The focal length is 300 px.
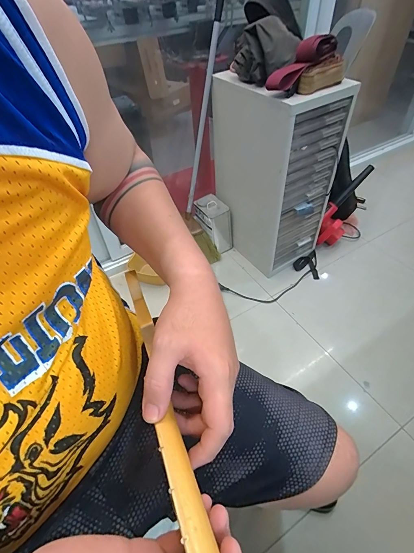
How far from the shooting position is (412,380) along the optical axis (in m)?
0.983

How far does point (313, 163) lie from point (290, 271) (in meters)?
0.485

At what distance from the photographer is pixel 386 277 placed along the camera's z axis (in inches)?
50.99

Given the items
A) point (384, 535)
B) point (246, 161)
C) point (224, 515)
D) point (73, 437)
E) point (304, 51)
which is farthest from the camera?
point (246, 161)

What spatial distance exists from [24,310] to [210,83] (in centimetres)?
113.3

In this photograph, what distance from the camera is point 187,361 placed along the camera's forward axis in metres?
0.272

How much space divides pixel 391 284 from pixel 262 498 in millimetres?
1168

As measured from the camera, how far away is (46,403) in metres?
0.259

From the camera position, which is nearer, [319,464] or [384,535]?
[319,464]

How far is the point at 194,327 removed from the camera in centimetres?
27.7

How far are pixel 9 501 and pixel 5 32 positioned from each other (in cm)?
33.5

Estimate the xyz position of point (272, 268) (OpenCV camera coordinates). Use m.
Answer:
(0.283, -0.033, 1.299)

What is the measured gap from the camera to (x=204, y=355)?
267 millimetres

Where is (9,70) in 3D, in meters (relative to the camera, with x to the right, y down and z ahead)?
(-0.118, -0.122, 0.178)

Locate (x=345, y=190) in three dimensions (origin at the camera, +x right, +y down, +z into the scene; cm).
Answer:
(62.5, -38.7, 134.7)

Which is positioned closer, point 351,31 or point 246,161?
point 246,161

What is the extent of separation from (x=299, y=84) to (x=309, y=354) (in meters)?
0.876

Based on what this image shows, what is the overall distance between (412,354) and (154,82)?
2298mm

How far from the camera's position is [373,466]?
871 millimetres

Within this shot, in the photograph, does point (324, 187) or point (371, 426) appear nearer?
point (371, 426)

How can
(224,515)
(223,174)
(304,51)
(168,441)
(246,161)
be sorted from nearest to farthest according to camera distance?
(224,515) → (168,441) → (304,51) → (246,161) → (223,174)

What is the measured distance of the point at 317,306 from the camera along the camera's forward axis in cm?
121.7

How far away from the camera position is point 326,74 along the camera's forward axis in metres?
0.844
